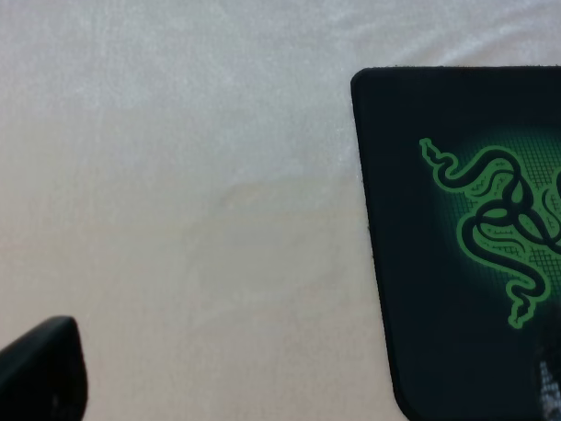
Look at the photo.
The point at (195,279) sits 36.3 centimeters from the camera.
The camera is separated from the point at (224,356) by 33.9 centimeters.
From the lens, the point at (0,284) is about 35.7 centimeters away.
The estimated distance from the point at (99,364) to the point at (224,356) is 7.4 centimeters.
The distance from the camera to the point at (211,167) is 40.6 centimeters.
